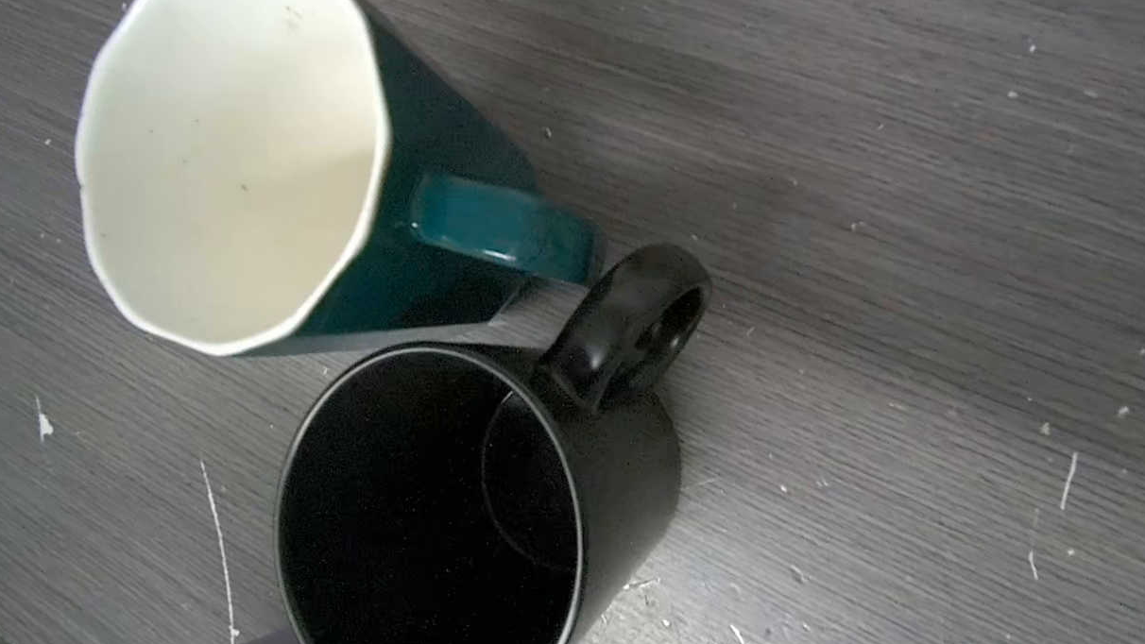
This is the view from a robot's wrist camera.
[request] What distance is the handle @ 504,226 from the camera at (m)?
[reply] 0.136m.
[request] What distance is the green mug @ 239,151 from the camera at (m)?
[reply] 0.174m.
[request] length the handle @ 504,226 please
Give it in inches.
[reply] 1.7in.
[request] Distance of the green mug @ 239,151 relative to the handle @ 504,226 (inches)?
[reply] 3.7in.
